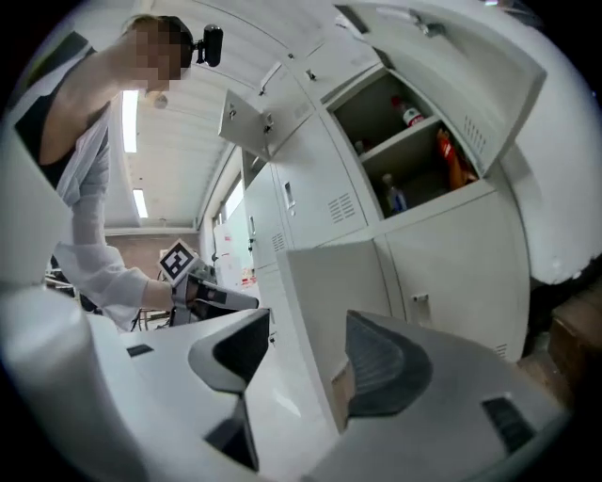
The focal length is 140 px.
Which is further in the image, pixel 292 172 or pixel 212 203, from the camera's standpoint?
pixel 212 203

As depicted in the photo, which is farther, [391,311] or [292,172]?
[292,172]

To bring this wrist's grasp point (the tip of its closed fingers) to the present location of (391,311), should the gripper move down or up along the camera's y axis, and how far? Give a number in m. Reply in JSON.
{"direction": "down", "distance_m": 0.104}

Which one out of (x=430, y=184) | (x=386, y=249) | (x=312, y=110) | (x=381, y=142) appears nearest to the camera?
(x=386, y=249)

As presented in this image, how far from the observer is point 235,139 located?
1.430 ft

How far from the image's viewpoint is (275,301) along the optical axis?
1.916 ft

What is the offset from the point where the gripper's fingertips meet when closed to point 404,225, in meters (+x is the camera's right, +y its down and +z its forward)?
(0.218, -0.089, 0.155)

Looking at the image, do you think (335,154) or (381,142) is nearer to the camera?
(335,154)

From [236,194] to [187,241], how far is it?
9.128ft

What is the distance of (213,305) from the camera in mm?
209

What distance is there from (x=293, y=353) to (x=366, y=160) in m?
0.769

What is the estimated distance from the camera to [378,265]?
0.294 meters

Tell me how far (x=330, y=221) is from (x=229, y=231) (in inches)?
73.04

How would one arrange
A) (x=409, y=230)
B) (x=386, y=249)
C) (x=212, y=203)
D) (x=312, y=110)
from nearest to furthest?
(x=409, y=230), (x=386, y=249), (x=312, y=110), (x=212, y=203)

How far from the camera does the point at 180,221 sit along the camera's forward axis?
3.780 meters

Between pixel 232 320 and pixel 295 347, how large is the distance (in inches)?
23.28

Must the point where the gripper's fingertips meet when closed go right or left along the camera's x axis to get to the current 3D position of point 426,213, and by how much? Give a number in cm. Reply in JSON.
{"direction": "right", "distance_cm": 25.1}

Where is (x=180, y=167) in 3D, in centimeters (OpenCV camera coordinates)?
(-246.7, -150.2, 209.2)

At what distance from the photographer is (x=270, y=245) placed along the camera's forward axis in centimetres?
58.8

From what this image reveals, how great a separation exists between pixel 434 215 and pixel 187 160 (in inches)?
135.95

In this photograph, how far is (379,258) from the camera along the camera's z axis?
0.988 feet

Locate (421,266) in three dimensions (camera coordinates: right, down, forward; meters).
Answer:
(0.239, 0.049, 0.240)

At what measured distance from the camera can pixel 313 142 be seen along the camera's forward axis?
0.412 meters

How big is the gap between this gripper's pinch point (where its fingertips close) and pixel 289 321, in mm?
498

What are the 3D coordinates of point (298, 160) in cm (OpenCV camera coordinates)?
(-2.0, -29.0, 46.1)

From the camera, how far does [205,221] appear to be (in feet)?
12.175

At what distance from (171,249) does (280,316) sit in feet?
1.634
